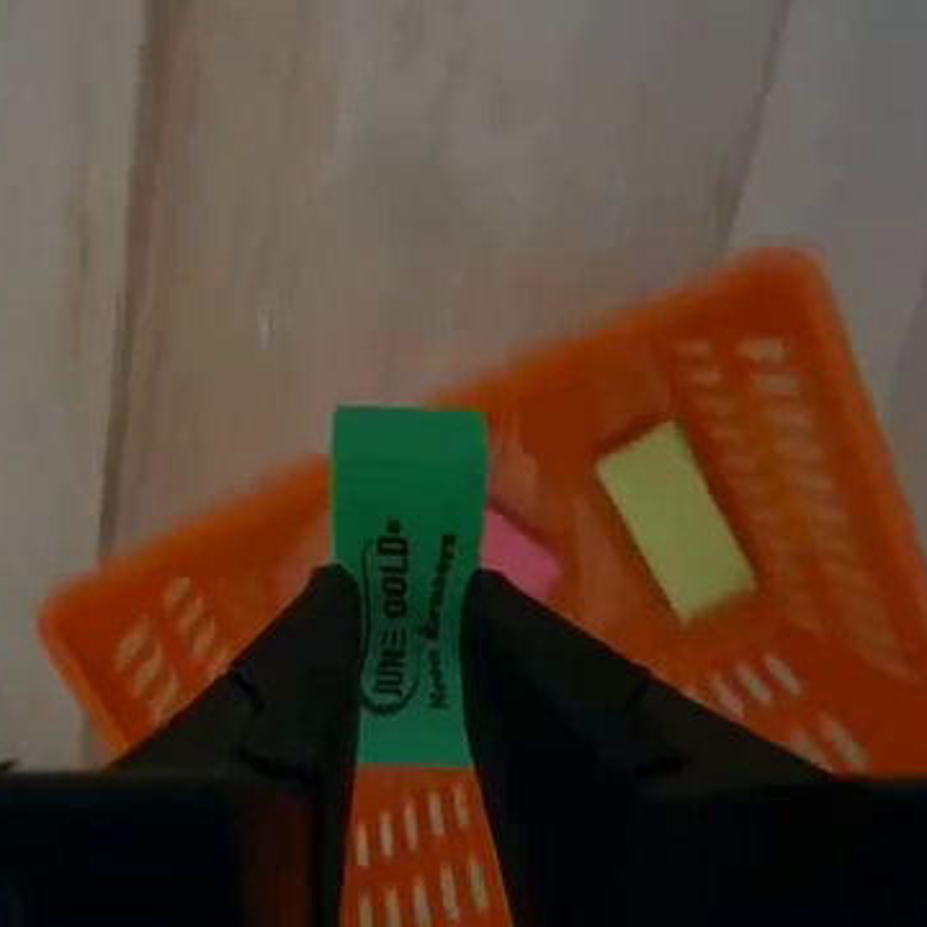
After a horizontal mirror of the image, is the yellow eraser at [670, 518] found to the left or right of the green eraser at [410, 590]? left
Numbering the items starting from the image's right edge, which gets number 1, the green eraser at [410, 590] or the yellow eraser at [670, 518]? the yellow eraser
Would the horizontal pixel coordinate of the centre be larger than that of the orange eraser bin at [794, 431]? no
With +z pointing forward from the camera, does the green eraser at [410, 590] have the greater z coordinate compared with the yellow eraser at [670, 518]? no
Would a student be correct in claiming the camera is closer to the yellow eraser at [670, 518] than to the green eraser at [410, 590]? no
